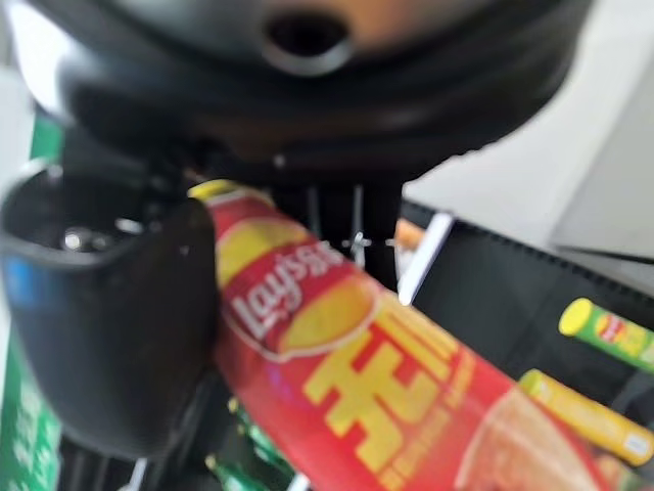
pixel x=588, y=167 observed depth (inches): 26
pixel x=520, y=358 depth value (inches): 26
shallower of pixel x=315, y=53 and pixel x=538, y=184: pixel x=315, y=53
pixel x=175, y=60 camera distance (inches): 2
